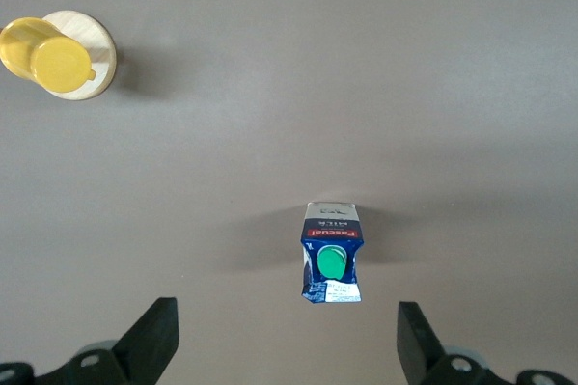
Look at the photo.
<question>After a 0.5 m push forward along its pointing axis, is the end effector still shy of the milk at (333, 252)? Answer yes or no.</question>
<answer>No.</answer>
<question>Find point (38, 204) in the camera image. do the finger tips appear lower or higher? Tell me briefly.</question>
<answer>In the camera image, the finger tips appear lower than point (38, 204).</answer>
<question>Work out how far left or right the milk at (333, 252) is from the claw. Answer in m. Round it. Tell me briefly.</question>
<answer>Roughly 0.03 m right.</answer>
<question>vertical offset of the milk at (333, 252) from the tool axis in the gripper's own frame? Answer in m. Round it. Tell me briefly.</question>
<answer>It's 0.04 m down.</answer>
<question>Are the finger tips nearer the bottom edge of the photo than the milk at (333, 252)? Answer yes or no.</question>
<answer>Yes.</answer>
